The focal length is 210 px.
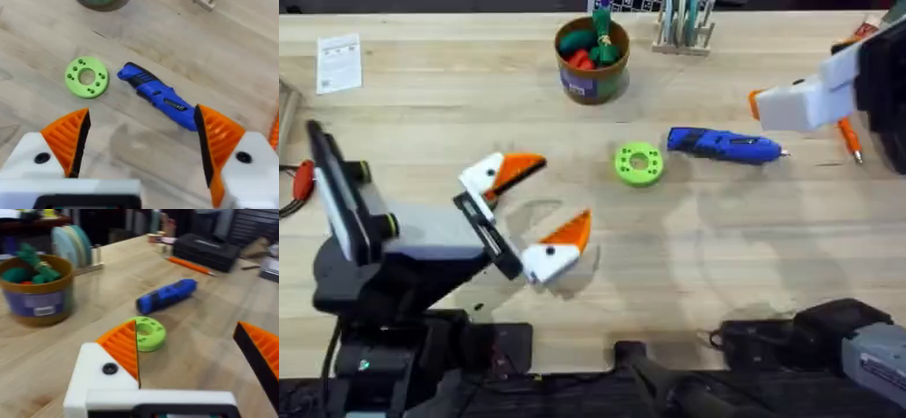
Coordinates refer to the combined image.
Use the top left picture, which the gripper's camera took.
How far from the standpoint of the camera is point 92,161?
0.444 meters

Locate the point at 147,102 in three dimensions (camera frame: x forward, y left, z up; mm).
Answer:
(466, -16, 5)

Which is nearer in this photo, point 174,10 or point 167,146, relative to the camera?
point 167,146

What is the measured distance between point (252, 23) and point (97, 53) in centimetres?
37.2

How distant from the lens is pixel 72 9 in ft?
1.570

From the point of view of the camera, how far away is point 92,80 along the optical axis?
461mm

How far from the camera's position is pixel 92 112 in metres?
0.455

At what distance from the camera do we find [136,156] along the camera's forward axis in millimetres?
451

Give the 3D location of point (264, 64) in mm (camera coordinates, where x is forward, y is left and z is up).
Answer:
(499, -291, 93)

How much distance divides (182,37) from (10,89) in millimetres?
393

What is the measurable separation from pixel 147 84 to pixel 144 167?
17.4 centimetres

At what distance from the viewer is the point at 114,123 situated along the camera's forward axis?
0.456 meters

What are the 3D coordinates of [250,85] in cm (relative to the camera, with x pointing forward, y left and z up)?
(48.9, -25.1, 4.2)

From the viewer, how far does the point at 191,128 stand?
1.415 feet

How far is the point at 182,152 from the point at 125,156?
0.401ft

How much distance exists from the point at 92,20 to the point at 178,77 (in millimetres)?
234

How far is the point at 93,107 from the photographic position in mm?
457

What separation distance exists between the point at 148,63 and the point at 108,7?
0.523 feet

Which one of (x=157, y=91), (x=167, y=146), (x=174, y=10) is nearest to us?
(x=157, y=91)

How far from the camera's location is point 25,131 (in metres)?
0.442

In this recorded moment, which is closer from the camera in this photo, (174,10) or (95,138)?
(95,138)

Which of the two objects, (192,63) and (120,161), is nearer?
(120,161)

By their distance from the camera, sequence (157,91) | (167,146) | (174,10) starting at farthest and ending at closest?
(174,10) → (167,146) → (157,91)
